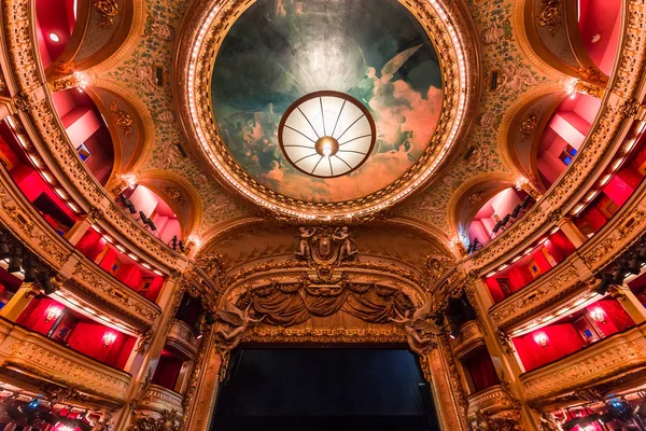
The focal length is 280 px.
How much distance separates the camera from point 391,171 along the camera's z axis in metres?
12.1

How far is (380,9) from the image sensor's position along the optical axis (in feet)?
28.7

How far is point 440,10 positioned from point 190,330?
43.2 ft

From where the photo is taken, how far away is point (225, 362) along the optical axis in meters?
10.9

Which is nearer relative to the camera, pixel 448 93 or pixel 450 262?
pixel 448 93

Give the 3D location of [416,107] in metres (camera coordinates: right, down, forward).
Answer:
(3.45, -4.01, 10.45)

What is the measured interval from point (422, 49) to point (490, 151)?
14.8ft

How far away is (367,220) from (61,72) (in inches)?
443

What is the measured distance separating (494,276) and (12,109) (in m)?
14.2

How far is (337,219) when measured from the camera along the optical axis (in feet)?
43.2

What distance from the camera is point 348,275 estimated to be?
44.3 feet

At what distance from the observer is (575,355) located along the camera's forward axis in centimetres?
687

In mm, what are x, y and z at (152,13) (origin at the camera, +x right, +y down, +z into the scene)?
(-4926, -5827, 8148)

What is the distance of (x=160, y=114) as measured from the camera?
32.6 feet

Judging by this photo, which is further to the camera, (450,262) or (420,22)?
(450,262)

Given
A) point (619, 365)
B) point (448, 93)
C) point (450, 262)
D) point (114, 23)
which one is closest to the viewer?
point (619, 365)

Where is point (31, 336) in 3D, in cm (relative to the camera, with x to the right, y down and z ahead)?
(-632, 263, 612)

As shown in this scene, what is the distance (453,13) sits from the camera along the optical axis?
26.8ft

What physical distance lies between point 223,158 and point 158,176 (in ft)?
8.12

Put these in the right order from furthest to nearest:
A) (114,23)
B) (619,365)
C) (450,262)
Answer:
(450,262) → (114,23) → (619,365)

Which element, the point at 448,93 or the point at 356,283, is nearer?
the point at 448,93

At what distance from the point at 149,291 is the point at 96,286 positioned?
223 cm

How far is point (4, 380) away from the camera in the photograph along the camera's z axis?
5719mm
